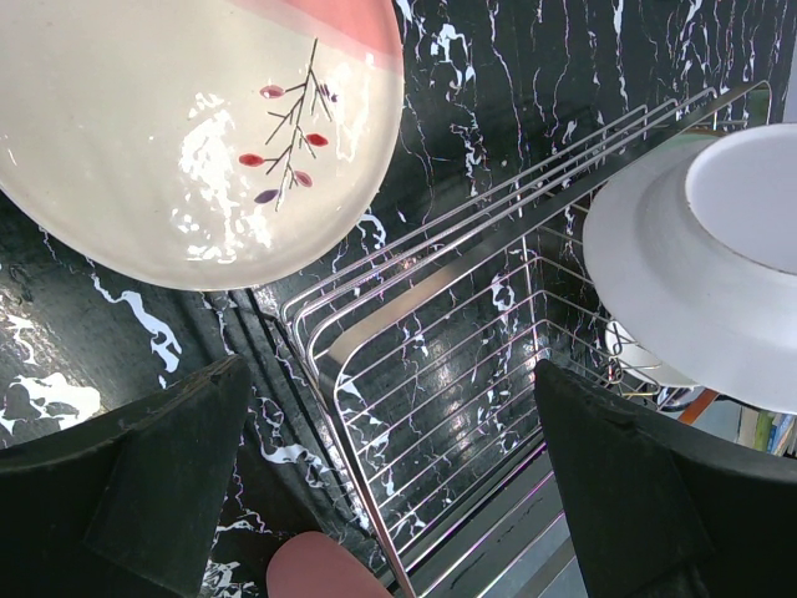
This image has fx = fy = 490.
Gust hitting the white plate seen at <137, 105> on its outward-facing side: would it move right or left in the photo? Return JSON.

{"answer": "right"}

Dragging the white plate seen at <137, 105> to the right in the image: toward the centre or away from the centre? Return JSON.

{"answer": "toward the centre"}

